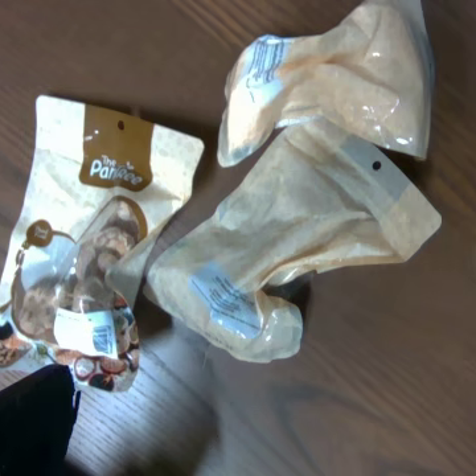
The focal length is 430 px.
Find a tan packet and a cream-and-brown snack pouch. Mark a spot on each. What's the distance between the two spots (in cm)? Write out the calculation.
Tan packet: at (349, 77), depth ≈ 32.4 cm
Cream-and-brown snack pouch: at (325, 210), depth ≈ 33.6 cm
Difference across the image ≈ 10.1 cm
Depth difference = 33.6 - 32.4 = 1.2 cm
Straight-line distance = √(difference across the image² + depth difference²) = √(10.1² + 1.2²) = 10.2 cm
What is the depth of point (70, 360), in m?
0.34
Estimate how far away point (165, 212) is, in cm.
33.6
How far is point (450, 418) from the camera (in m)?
0.38
